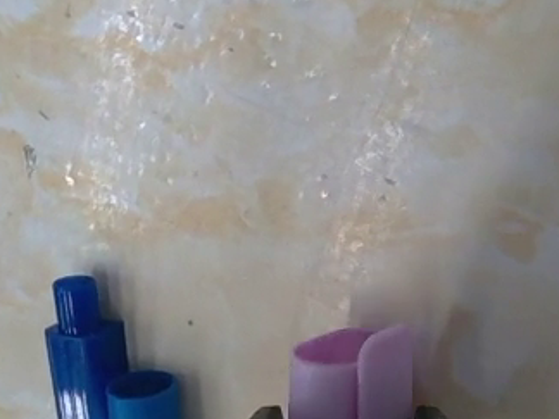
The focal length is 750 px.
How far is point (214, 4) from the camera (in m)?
0.135
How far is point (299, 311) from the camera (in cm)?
15.2
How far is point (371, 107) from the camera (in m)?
0.133
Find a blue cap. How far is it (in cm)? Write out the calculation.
Pixel: (83, 338)
Endpoints: (49, 358), (125, 349)
Span in pixels = sqrt((125 - 49)^2 + (358 - 349)^2) = 77 px
Physical span: about 1.6 cm
Depth = focal length * physical span / span in pixels = 750 * 1.6 / 77 = 15.6 cm
